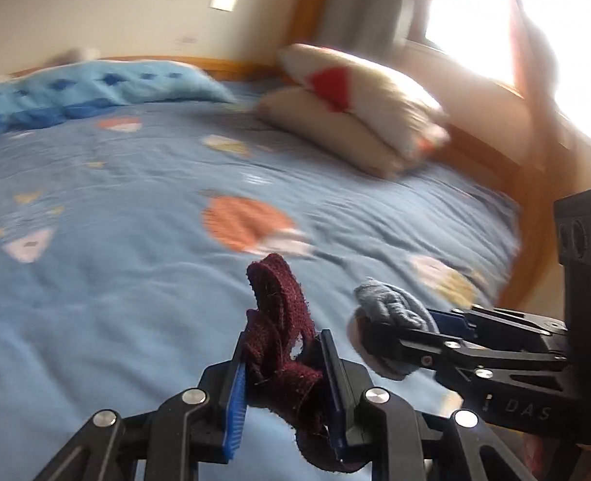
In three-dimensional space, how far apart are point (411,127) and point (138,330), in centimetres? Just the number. 78.3
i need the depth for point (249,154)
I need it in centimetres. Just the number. 70.7
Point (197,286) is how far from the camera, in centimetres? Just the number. 30.5
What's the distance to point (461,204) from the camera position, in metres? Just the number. 0.761
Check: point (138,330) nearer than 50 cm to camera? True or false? True
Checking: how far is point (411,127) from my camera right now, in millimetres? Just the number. 733
